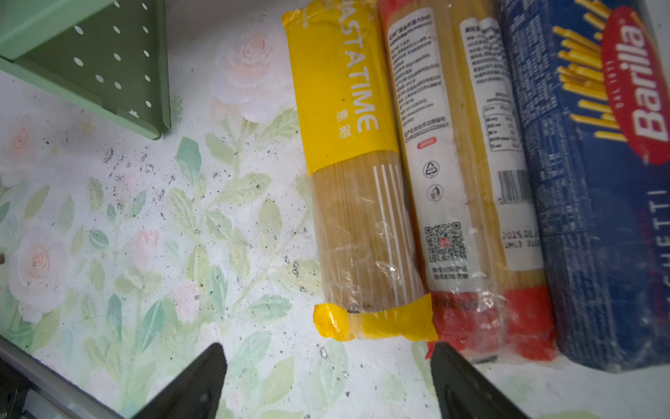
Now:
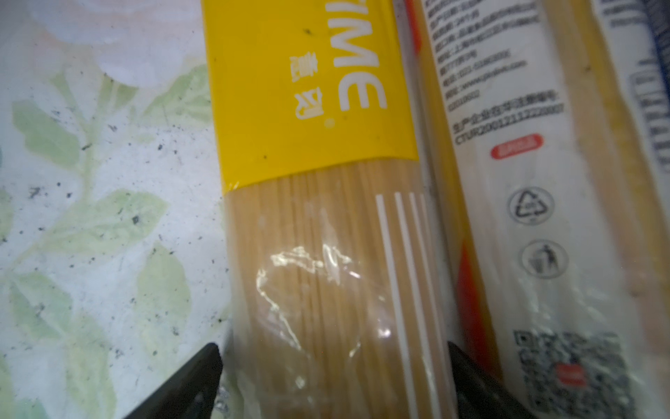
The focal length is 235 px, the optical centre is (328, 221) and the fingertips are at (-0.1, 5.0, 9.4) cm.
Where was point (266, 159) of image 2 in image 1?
[328, 156]
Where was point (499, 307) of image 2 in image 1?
[420, 216]
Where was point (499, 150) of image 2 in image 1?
[420, 144]
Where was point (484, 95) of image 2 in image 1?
[415, 119]
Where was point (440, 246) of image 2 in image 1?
[402, 186]
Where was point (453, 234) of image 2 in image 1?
[406, 181]
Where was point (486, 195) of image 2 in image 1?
[415, 164]
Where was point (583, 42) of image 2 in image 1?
[461, 92]
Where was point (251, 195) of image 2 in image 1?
[322, 172]
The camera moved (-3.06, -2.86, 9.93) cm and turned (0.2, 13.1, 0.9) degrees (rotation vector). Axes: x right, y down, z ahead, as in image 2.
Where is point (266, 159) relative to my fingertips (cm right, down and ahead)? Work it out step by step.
In image 1: (328, 156)
Lens distortion: small
Without the rotation = (328, 156) rotated by (-0.2, -13.1, -0.9) degrees = (272, 156)
Shift in x = 272 - 266 = 6 px, too small to triangulate
Depth ≈ 7.5 cm
Right of the camera = (x - centre x) × depth / focal length = (266 - 328) × 7.5 / 235 = -2.0 cm
Down from the camera = (y - centre y) × depth / focal length = (159 - 221) × 7.5 / 235 = -2.0 cm
From the fingertips = (right, down, depth) - fingertips = (-2.0, -2.0, 7.5) - (-0.1, 5.0, 9.4) = (-1.9, -7.0, -1.9) cm
Is that point where the fingertips would close? no
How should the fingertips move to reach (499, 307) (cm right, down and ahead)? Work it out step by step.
In image 1: (420, 216)
Lens distortion: small
Without the rotation = (420, 216) rotated by (-0.2, -13.1, -0.9) degrees = (362, 216)
Shift in x = 362 - 499 = -137 px
Pixels from centre = 362 - 328 = 34 px
Depth = (focal length × move right - pixels from centre × move ahead) / shift = (235 × (-3.06) - 34 × 9.93) / (-137) = (-719.1 - 337.62) / (-137) = -1056.72 / (-137) = 7.7 cm
Right of the camera ≈ 5.7 cm
Down from the camera ≈ 2.6 cm
From the fingertips = (right, down, depth) - fingertips = (5.7, 2.6, 7.7) - (-0.1, 5.0, 9.4) = (5.8, -2.4, -1.7) cm
Is that point where the fingertips would close? no
